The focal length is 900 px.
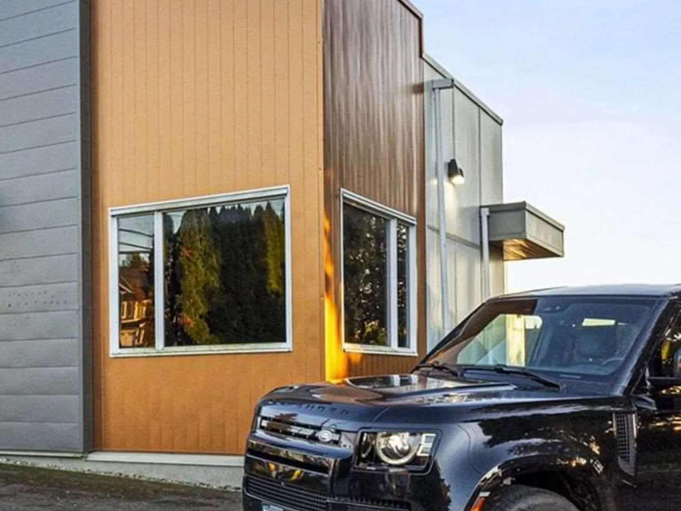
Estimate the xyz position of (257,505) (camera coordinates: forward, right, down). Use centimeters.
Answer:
(459, -43, 129)

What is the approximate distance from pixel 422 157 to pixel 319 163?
3.43 meters

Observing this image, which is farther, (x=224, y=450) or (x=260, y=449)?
(x=224, y=450)

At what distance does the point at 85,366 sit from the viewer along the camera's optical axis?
10533mm

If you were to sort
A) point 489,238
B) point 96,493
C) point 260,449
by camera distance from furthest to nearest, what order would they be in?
point 489,238 > point 96,493 > point 260,449

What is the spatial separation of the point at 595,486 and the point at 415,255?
801 cm

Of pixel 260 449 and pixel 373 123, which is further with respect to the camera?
pixel 373 123

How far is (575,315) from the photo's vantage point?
518 centimetres

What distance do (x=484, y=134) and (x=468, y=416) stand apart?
1386cm

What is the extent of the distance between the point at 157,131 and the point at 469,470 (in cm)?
758

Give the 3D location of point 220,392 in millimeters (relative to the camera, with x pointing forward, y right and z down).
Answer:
(9967, -1346, 1532)

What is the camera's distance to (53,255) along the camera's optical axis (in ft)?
35.3

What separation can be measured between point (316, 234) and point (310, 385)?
16.4 ft

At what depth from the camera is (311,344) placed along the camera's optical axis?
9.62m

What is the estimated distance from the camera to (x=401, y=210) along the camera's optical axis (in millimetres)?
11890

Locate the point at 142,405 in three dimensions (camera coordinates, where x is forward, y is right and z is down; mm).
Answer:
(10349, -2339, 1762)

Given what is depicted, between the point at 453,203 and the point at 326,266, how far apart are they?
19.8 feet

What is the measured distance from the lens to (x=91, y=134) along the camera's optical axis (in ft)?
35.8

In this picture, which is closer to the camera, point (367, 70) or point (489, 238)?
point (367, 70)

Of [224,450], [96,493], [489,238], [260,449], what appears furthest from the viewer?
[489,238]

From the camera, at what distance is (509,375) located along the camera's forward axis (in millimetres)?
4992

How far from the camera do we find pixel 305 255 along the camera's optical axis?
9.75m

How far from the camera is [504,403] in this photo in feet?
13.8
